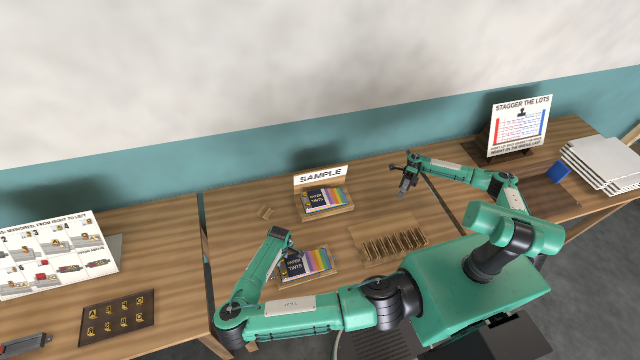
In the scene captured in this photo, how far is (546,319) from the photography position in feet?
6.904

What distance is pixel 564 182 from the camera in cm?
178.1

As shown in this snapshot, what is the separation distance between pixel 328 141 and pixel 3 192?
1.417 metres

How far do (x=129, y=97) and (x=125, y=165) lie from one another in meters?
0.363

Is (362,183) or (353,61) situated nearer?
(353,61)

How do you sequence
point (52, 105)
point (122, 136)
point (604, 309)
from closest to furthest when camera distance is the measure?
point (52, 105) → point (122, 136) → point (604, 309)

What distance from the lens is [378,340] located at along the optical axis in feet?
5.614

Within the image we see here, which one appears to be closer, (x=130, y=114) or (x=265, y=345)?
(x=130, y=114)

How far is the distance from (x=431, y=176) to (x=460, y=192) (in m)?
0.177

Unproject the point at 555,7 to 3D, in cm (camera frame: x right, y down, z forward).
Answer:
(109.2, -80.0, 139.6)

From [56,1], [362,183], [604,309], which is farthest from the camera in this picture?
[604,309]

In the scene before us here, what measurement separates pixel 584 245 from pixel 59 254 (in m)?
3.486

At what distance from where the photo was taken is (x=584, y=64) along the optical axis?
1.802m

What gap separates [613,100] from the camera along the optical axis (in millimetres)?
2259

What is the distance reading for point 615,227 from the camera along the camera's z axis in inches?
103.42

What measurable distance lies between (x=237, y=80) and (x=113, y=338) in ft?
3.582

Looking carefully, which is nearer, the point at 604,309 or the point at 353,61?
the point at 353,61

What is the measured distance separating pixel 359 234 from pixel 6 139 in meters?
1.428

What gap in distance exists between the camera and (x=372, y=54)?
4.199ft

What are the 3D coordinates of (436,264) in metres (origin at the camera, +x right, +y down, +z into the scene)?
(0.308, 0.223, 0.795)

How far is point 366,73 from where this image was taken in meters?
1.347

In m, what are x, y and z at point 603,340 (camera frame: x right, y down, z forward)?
(1.921, 1.087, 2.041)

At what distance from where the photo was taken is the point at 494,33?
140.1 cm
